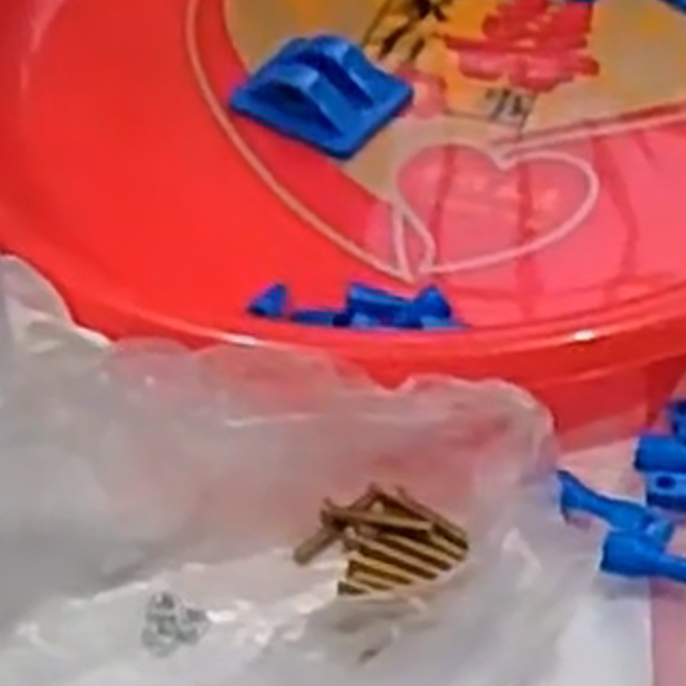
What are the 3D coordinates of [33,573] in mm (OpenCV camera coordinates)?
(-69, 52, 375)

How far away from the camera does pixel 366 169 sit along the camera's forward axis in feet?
1.55

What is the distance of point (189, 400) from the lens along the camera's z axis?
13.78 inches

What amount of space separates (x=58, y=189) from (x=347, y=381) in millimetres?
136

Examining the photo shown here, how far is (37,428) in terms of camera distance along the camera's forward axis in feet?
1.13

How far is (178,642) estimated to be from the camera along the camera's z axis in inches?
14.55

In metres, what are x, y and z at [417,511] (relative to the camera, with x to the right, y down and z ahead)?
(0.017, 0.039, 0.385)

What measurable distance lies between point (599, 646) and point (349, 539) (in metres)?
0.06

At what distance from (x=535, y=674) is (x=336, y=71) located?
0.652 feet

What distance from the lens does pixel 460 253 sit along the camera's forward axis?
441 millimetres

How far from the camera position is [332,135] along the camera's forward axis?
47.5 cm

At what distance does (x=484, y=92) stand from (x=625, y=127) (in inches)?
1.67

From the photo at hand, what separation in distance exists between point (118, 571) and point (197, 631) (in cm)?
2.4

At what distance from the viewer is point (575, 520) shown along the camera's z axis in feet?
1.21

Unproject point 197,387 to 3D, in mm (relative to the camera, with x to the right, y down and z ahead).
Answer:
(-30, 10, 350)

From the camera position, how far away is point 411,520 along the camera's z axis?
38.3 centimetres

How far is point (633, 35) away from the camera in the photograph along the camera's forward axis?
49.9cm
